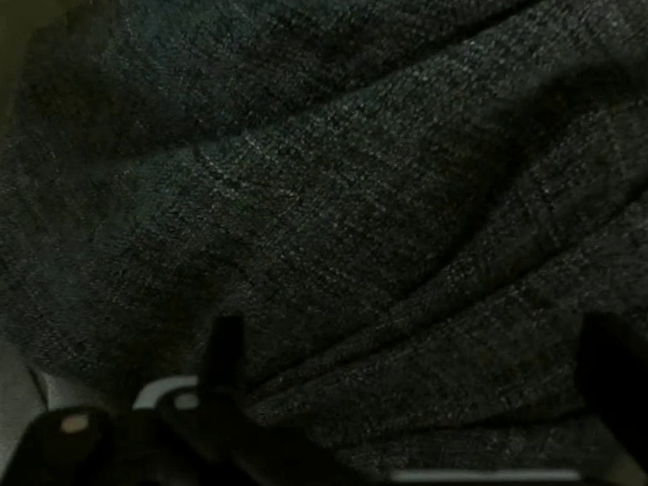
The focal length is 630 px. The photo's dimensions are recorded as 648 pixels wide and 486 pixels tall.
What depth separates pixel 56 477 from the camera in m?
0.091

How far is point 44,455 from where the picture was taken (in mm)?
96

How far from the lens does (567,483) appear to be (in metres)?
0.094

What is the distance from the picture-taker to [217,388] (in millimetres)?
123

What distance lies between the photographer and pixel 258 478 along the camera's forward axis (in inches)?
3.39

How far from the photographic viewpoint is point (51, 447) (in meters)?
0.098

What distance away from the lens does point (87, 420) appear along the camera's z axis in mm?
106
